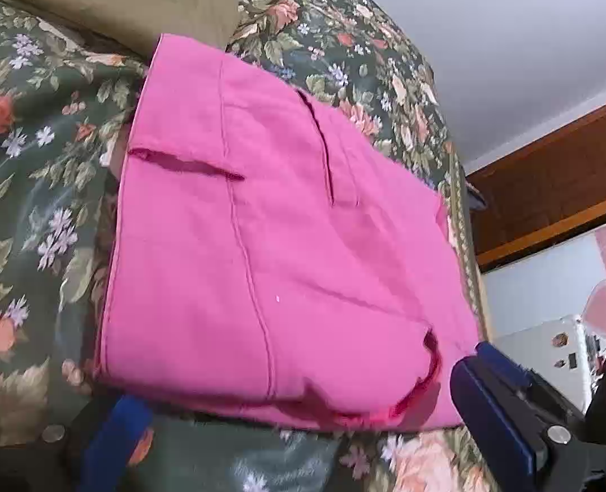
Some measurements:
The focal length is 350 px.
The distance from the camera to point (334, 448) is 11.3 centimetres.
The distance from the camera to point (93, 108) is 16.7 centimetres.
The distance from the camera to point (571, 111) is 174.4 centimetres.
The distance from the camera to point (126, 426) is 7.4 centimetres.
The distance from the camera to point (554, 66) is 147.3 centimetres.
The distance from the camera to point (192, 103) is 14.7 centimetres.
